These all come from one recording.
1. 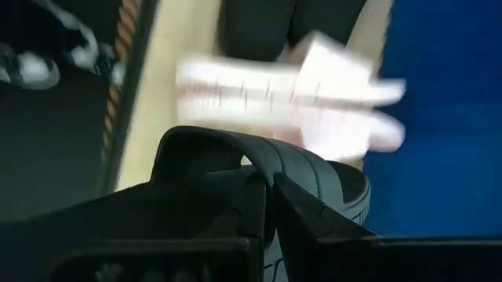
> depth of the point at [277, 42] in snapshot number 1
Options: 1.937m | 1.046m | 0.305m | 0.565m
0.305m
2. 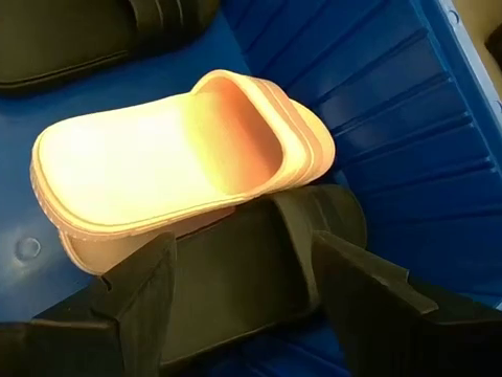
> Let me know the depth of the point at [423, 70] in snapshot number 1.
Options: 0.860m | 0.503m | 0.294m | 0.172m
0.294m
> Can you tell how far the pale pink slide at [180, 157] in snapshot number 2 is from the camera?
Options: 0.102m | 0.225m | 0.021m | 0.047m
0.225m
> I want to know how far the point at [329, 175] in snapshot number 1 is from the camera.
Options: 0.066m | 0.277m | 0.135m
0.135m
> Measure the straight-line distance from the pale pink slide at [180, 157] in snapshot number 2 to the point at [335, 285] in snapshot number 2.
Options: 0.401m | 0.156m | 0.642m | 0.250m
0.156m
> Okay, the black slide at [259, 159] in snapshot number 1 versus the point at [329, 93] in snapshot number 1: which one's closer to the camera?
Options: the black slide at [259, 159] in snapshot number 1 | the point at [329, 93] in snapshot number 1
the black slide at [259, 159] in snapshot number 1
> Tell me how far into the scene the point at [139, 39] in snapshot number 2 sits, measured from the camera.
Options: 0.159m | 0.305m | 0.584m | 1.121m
0.305m
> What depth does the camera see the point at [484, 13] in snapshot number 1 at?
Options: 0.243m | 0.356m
0.243m
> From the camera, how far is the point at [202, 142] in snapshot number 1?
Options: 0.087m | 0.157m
0.157m
